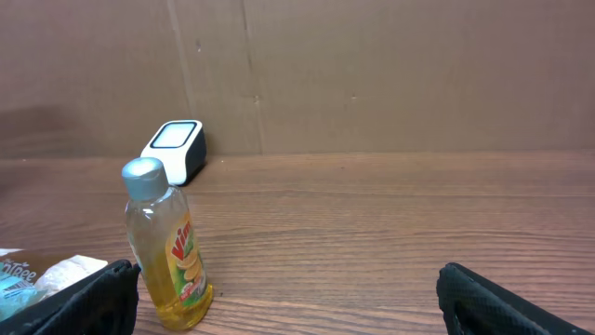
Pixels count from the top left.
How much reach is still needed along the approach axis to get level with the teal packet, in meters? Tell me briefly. Close to 0.140 m.
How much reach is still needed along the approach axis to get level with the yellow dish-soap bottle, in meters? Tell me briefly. Close to 0.128 m.
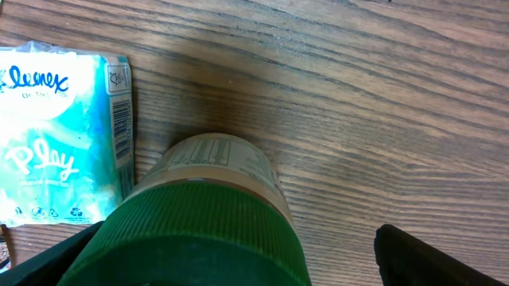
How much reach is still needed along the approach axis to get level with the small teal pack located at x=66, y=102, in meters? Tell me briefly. Close to 0.025 m.
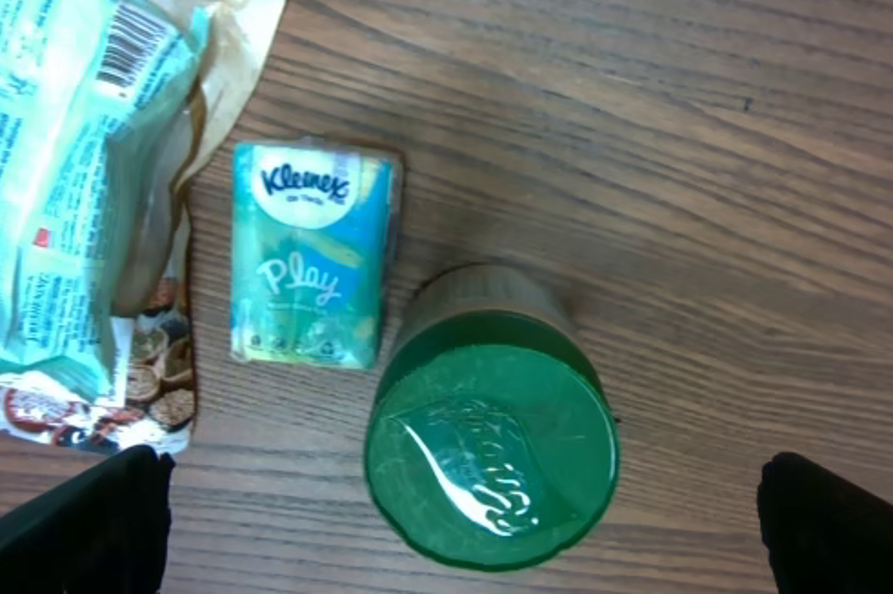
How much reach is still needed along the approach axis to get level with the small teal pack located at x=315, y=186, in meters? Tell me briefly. Close to 0.113 m.
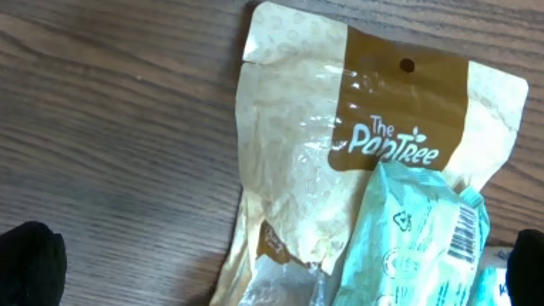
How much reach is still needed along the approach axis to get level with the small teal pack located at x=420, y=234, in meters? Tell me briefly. Close to 0.081 m.
